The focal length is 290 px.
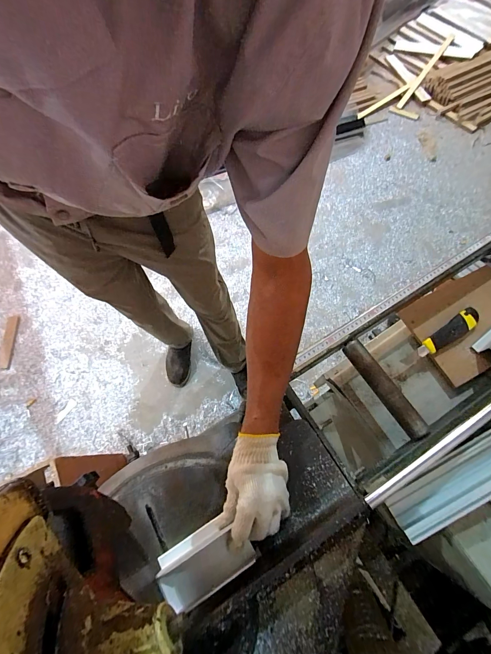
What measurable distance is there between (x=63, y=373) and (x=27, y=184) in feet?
4.045

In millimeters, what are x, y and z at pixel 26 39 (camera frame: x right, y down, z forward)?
(-93, -122, 133)

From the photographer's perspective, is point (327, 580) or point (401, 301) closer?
point (327, 580)

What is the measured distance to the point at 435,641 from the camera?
0.429 meters

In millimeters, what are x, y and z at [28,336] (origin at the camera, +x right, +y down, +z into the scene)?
(-977, 47, 1383)

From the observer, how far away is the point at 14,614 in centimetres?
17.4

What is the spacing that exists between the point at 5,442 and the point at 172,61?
1492 millimetres

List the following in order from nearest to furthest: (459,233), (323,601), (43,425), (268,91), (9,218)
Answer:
(268,91)
(323,601)
(9,218)
(43,425)
(459,233)

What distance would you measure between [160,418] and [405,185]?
1749mm

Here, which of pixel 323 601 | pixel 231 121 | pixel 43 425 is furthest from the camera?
pixel 43 425

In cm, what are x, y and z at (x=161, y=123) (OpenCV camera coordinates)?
(-6.0, -14.6, 21.8)

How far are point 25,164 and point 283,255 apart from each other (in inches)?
8.98

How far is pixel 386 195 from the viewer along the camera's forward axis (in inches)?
62.68

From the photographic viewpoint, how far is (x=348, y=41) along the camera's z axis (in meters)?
0.179

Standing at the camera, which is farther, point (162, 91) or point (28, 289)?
point (28, 289)

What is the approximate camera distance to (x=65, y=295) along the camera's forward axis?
144.9 cm

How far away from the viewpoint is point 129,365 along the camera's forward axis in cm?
129.2

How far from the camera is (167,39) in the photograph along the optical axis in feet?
0.556

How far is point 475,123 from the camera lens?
176.1cm

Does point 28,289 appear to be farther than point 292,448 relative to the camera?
Yes

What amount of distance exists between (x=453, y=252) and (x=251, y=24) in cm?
162.6

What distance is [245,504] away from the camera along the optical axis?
1.241ft

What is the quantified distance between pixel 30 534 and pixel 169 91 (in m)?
0.317
